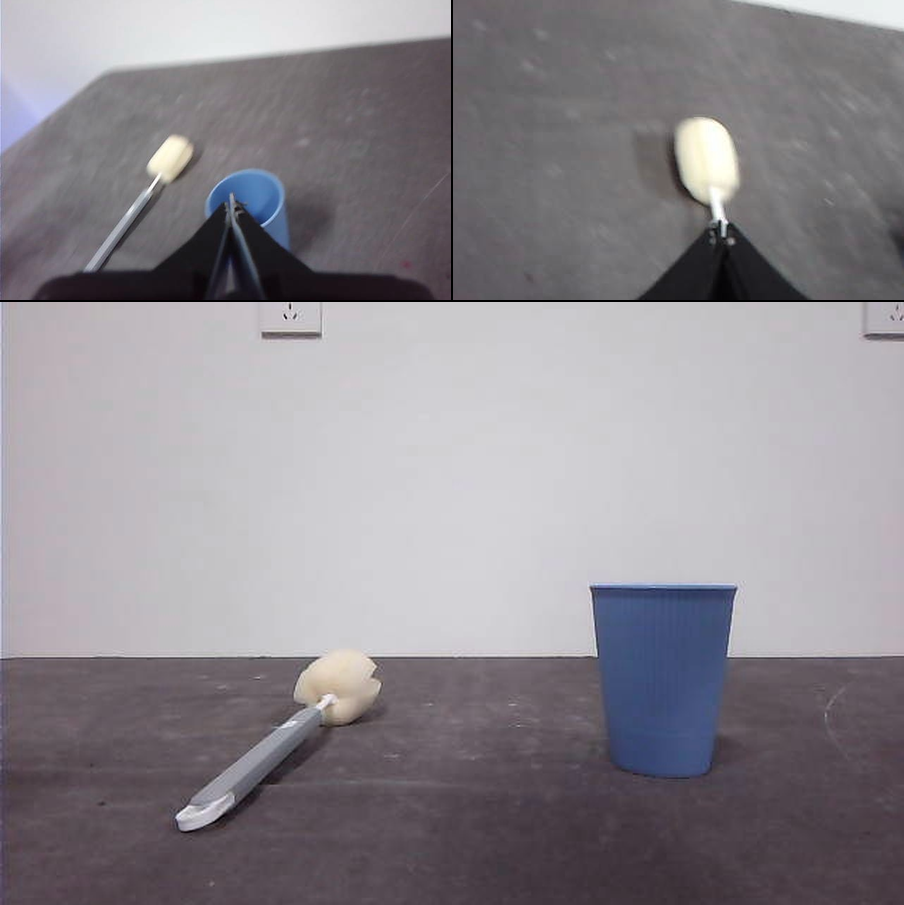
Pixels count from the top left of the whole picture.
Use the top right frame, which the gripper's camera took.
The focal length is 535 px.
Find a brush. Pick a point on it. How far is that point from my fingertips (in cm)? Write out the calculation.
Where the fingertips would meet: at (721, 241), depth ≈ 13.3 cm
Brush: at (707, 158), depth ≈ 44.2 cm
Forward = object depth - fingertip depth = 44.2 - 13.3 = 30.9 cm
Right of the fingertips ≈ -1.2 cm
Down from the fingertips ≈ -0.6 cm
Straight-line distance = sqrt(forward^2 + right^2 + down^2) = sqrt(30.9^2 + (-1.2)^2 + (-0.6)^2) = 30.9 cm
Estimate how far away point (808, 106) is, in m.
0.690
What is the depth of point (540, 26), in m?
0.618
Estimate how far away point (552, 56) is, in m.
0.583
